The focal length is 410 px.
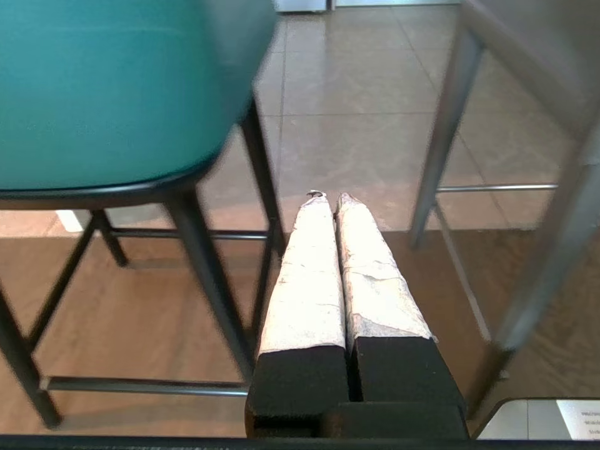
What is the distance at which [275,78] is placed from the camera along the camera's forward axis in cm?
169.7

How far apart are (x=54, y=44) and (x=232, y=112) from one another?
151 millimetres

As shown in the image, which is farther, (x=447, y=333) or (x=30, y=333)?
(x=447, y=333)

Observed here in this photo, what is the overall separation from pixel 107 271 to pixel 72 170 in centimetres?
75.0

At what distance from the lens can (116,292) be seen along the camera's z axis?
92.1 cm

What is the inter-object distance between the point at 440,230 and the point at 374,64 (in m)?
1.025

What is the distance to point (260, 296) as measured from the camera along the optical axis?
69.7 centimetres

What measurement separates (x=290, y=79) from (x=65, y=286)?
126.2cm

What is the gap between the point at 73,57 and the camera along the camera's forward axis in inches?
8.86

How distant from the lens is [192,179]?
0.349 m

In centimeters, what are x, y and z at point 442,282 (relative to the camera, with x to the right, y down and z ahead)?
(32.6, 13.3, 93.0)

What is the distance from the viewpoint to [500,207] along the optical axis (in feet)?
3.617

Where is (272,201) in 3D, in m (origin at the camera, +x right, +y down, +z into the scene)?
(-0.053, -0.044, 0.773)

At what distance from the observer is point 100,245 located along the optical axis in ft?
3.356

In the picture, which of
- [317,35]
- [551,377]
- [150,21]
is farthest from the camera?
[317,35]

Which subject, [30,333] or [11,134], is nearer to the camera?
[11,134]

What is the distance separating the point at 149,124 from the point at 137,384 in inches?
20.40

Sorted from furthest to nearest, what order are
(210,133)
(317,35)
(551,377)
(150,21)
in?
(317,35)
(551,377)
(210,133)
(150,21)

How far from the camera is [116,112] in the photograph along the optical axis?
0.262m

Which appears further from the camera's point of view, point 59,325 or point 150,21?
point 59,325

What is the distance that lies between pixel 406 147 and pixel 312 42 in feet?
3.095

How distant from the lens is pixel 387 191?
45.77 inches

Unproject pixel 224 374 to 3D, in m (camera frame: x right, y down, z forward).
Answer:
(-0.148, 0.292, 0.784)
